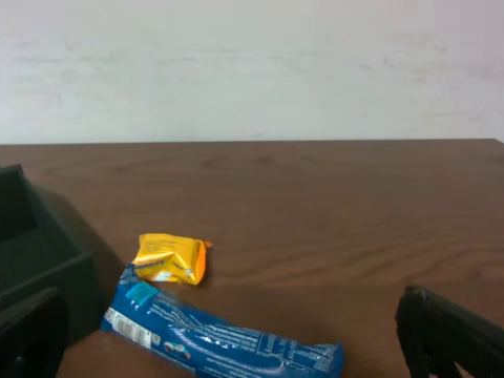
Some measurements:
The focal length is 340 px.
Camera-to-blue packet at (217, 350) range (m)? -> 0.22 m.
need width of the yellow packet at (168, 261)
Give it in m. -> 0.04 m.
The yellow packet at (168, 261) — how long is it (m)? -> 0.06 m.
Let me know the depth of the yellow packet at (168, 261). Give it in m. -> 0.31 m.
